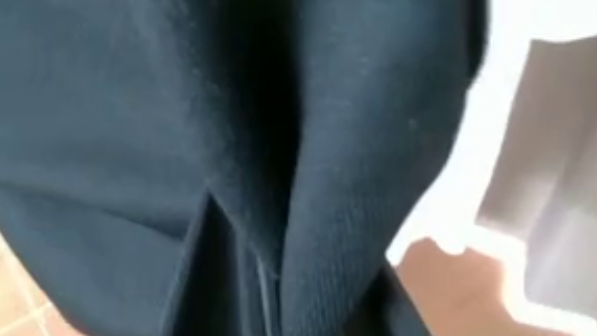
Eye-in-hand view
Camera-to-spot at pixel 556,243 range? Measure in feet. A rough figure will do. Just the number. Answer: 4
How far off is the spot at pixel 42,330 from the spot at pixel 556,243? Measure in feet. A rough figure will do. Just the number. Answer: 3
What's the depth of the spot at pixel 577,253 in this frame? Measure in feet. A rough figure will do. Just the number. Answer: 4
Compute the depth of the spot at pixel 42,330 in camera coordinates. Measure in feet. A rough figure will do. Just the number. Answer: 4
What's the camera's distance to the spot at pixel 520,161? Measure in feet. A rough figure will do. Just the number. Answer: 4
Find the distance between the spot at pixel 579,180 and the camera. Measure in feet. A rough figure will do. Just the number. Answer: 4
